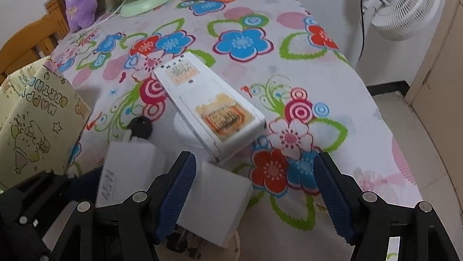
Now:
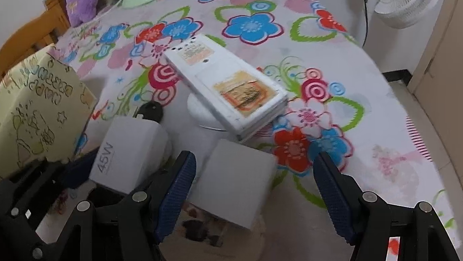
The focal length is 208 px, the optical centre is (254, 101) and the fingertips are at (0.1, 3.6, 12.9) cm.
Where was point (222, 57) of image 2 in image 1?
[206, 78]
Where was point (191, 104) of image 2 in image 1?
[177, 123]
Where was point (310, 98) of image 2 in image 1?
[293, 119]
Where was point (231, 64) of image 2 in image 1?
[214, 87]
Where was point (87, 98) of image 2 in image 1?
[82, 109]
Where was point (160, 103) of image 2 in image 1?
[149, 118]
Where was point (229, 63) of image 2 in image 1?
[213, 85]
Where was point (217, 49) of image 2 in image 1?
[202, 69]
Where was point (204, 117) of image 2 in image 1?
[188, 136]
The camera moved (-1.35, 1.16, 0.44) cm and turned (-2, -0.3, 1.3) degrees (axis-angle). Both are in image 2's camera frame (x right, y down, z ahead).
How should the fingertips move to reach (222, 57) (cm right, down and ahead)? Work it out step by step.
Match in image 1: (206, 78)
Lens distortion: small
With the camera's turn undone = (206, 78) rotated by (2, 0.3, -1.3) degrees = (206, 72)
Parallax in x = 206 - 222 = -16 px
Pixels from centre = 206 - 254 = -48 px
Depth = (focal length * move right - pixels from centre * move ahead) / parallax = (208 * (-1.35) - (-48) * 0.44) / (-16) = (-280.8 - (-21.12)) / (-16) = -259.68 / (-16) = 16.2 cm
Right of the camera = (x - centre x) * depth / focal length = (222 - 254) * 16.2 / 208 = -2.5 cm
Down from the camera = (y - centre y) * depth / focal length = (57 - 101) * 16.2 / 208 = -3.4 cm
Offset = (right, down, depth) - fingertips = (-2.5, -3.4, 16.2) - (0.1, 3.6, 12.9) = (-2.6, -7.0, 3.3) cm
Between the fingers? no
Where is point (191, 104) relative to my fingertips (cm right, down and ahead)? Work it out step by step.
Match in image 1: (177, 123)
Lens distortion: too large to triangulate
Depth: about 16.6 cm
Right of the camera = (x - centre x) * depth / focal length = (191 - 254) * 16.6 / 208 = -5.0 cm
Down from the camera = (y - centre y) * depth / focal length = (104 - 101) * 16.6 / 208 = 0.2 cm
Offset = (right, down, depth) - fingertips = (-5.0, 0.2, 16.6) - (0.1, 3.6, 12.9) = (-5.1, -3.4, 3.7) cm
Between the fingers? no
